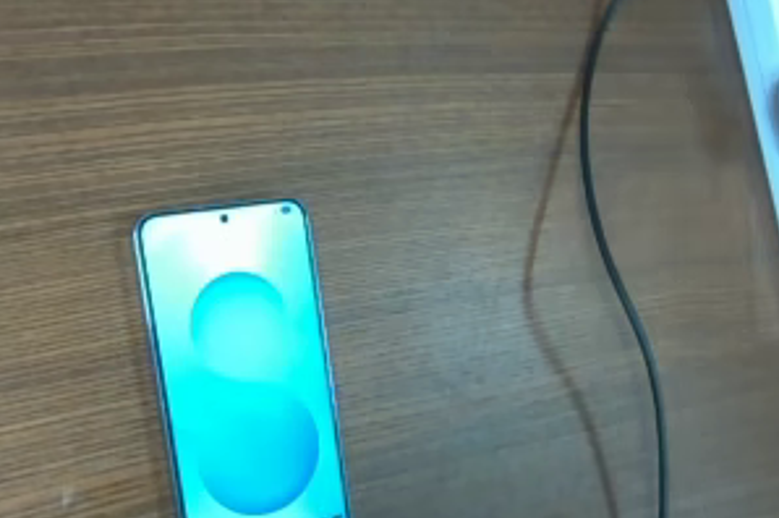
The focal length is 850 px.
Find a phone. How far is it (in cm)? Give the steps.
Position in the image: (226, 265)
Endpoints: (162, 406), (330, 380)
Size in pixels = √((330 - 162)² + (406 - 380)²) = 170 px
True size ≈ 6.8 cm
Distance = focal length × true size / size in pixels = 850 × 6.8 / 170 = 34.0 cm
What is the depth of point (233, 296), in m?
0.327
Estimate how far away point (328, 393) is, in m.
0.343
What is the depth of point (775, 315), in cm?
46.8
